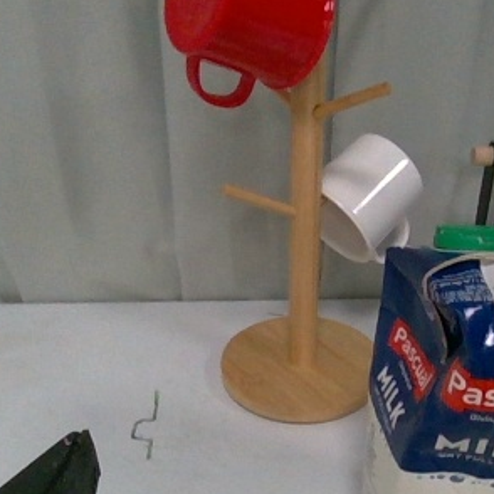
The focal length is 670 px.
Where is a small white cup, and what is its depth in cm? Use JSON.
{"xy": [373, 185], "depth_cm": 45.7}
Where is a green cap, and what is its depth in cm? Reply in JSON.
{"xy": [452, 237], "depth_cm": 28.7}
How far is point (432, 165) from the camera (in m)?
0.53
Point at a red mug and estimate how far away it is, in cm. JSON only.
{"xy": [251, 9], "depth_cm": 33.6}
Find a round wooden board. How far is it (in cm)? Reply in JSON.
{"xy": [266, 383], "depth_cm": 49.4}
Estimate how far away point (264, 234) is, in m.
0.56
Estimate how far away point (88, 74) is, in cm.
47.9
